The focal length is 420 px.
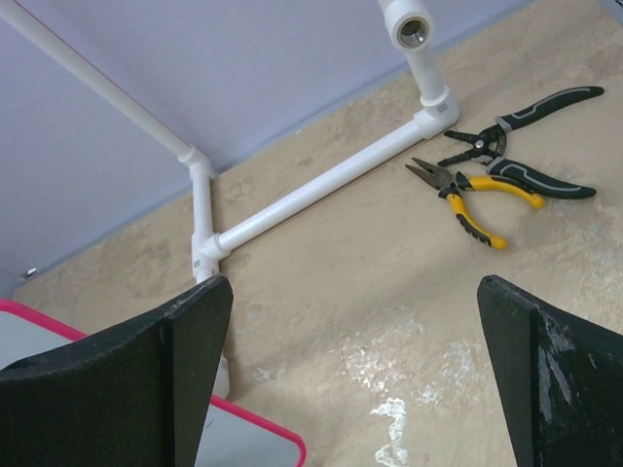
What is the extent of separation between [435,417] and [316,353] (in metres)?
0.142

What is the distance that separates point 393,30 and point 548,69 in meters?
0.215

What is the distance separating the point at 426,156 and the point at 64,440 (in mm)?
462

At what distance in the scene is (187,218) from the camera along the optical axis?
0.695m

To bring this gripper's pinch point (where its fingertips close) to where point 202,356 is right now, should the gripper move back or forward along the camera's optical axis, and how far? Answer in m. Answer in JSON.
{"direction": "back", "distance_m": 0.023}

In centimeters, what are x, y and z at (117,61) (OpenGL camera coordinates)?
(-25.2, 22.5, -58.4)

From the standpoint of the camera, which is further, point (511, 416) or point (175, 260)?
point (175, 260)

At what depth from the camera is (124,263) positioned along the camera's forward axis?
0.737 metres

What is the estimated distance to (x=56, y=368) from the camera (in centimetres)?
7.4

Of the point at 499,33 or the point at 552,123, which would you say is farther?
the point at 499,33

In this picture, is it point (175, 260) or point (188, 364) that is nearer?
point (188, 364)

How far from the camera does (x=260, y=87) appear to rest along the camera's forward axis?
0.628 metres

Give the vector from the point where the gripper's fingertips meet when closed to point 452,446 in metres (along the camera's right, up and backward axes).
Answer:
(0.100, -0.146, -0.185)

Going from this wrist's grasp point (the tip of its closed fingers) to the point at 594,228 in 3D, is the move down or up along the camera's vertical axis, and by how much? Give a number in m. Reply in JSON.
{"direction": "up", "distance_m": 0.033}

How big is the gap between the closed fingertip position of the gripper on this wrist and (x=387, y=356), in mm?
274

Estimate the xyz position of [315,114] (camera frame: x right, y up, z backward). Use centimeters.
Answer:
(0.8, 18.3, -65.4)

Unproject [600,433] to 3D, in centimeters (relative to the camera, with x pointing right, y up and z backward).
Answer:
(5.2, -3.6, -7.0)

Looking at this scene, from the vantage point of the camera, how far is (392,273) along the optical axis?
438 millimetres

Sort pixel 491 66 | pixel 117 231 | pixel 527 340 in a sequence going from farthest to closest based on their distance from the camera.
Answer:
pixel 117 231, pixel 491 66, pixel 527 340

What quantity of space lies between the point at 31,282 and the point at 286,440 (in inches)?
29.83

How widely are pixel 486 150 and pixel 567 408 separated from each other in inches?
15.63

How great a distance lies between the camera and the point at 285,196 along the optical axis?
55.0cm

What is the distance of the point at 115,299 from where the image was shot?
70.2cm

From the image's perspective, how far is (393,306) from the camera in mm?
420

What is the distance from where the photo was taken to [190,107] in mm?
649

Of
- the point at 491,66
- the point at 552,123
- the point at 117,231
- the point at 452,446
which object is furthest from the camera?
the point at 117,231

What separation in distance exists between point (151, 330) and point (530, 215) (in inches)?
14.79
